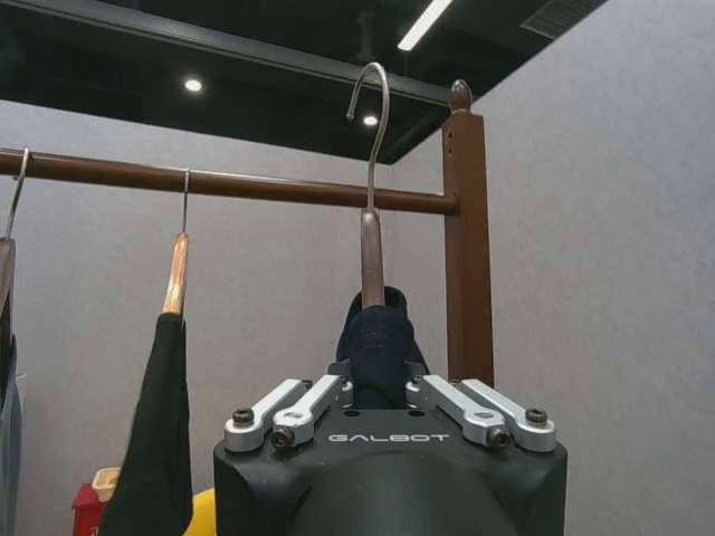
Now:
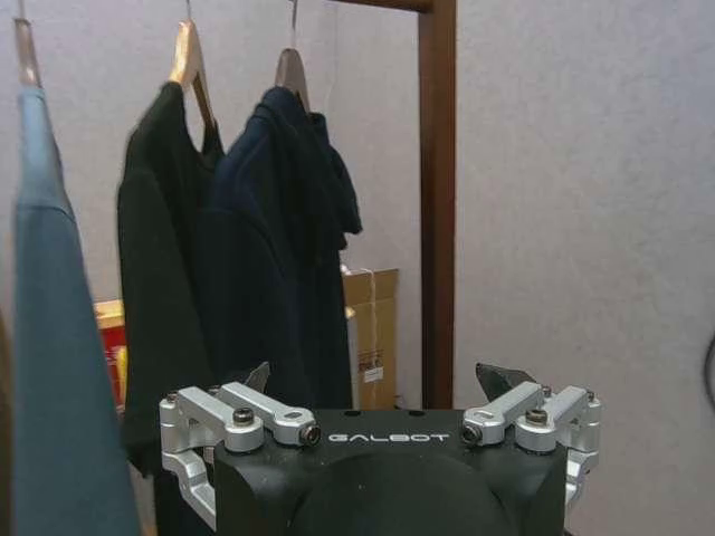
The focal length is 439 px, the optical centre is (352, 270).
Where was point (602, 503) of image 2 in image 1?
out of view
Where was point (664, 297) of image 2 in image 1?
out of view
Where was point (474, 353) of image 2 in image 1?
out of view
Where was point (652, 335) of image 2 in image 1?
out of view
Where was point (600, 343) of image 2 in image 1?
out of view
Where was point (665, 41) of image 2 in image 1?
out of view
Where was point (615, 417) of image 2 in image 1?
out of view
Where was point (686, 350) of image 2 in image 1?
out of view
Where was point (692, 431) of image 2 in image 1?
out of view
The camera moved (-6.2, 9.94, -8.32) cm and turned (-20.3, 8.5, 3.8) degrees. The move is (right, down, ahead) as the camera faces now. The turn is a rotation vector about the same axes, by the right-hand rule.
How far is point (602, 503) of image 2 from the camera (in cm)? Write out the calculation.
Match in image 1: out of view, so can't triangulate
Depth by eye ≈ 119.9 cm
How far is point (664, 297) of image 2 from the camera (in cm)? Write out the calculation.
Match in image 1: out of view, so can't triangulate
Depth by eye ≈ 100.8 cm
